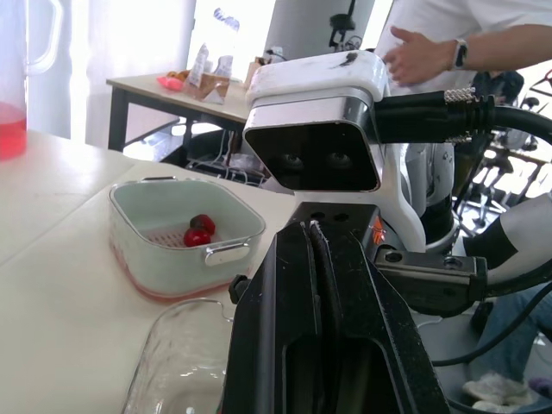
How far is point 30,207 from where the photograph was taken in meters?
0.433

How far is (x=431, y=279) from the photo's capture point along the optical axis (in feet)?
0.369

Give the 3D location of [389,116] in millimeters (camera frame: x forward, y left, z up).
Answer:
(104, -34, 28)

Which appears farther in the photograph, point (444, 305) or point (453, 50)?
point (453, 50)

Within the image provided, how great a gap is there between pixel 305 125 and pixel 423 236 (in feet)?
0.253

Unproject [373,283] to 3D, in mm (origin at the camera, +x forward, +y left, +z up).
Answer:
(66, -18, -15)

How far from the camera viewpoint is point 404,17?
0.887 m

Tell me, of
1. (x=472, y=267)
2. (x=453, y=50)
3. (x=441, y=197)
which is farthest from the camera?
(x=453, y=50)

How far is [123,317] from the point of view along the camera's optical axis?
1.028 ft

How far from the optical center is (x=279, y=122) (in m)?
0.104

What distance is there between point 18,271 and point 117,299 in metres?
0.105

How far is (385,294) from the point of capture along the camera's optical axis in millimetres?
65

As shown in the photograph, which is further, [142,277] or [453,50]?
[453,50]

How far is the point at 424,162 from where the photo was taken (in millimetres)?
193

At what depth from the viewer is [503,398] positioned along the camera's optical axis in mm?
1156

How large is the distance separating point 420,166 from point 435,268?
0.286 feet

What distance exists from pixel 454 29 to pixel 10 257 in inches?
40.51

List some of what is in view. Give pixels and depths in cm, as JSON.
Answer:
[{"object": "colander", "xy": [155, 185], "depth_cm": 42.6}]
